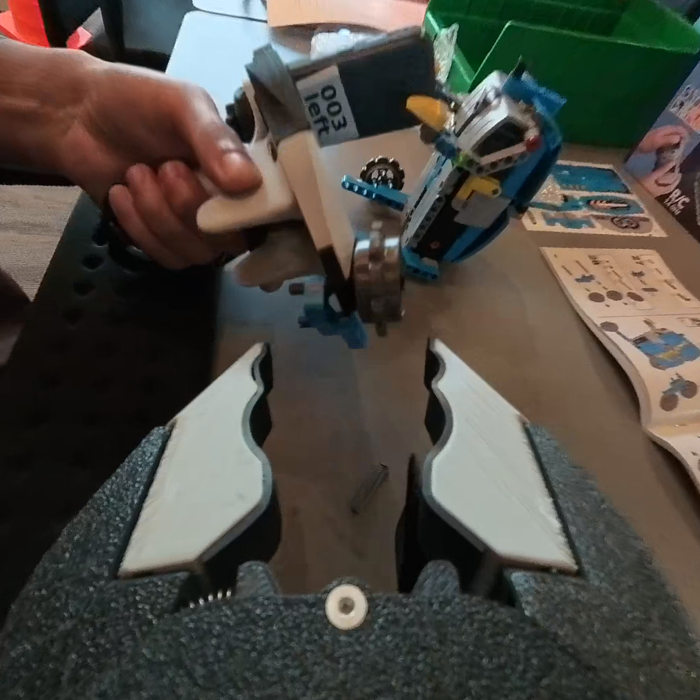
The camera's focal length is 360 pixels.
Is the blue-and-grey model at 482,170 located more distant from the camera compared to the blue connector at 342,326?

Yes

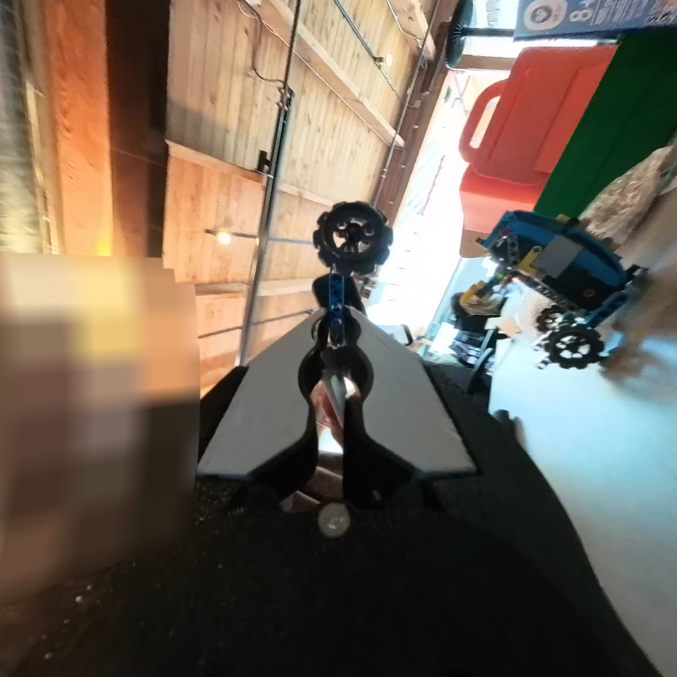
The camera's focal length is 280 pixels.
Is the wheel at 352,238 located more distant from the camera compared to the red container at 531,121?

No

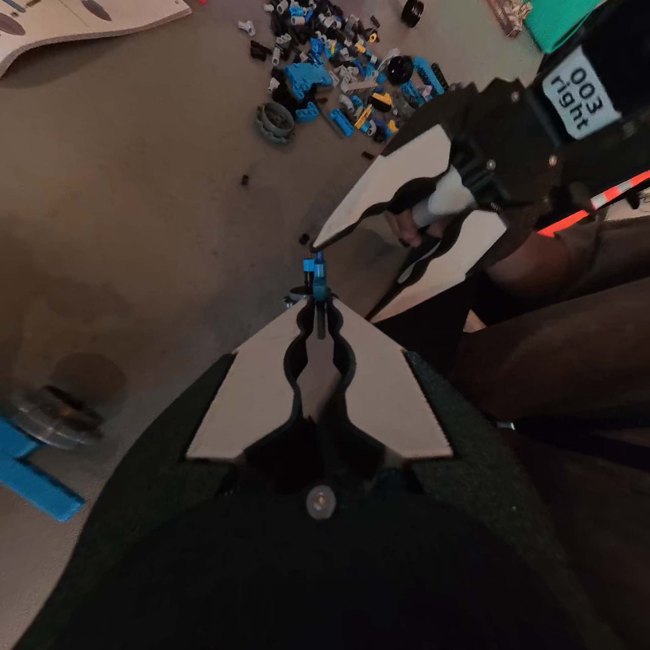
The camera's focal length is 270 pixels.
Is the table at 140,211 located more distant from the camera compared to the small blue brick assembly at 318,272?

Yes

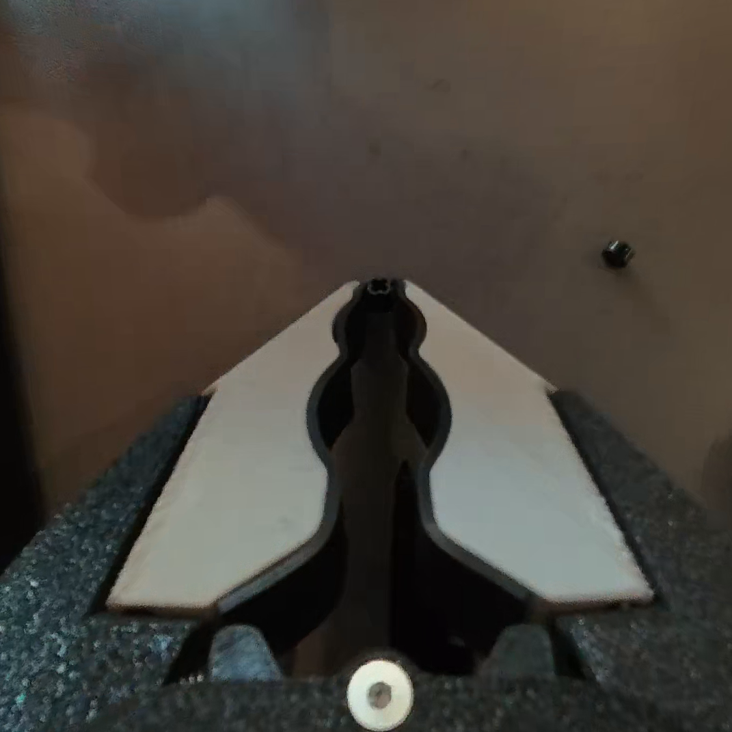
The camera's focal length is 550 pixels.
Is the point at 194,10 located more distant from the camera compared to the small black bush at 379,286?

Yes

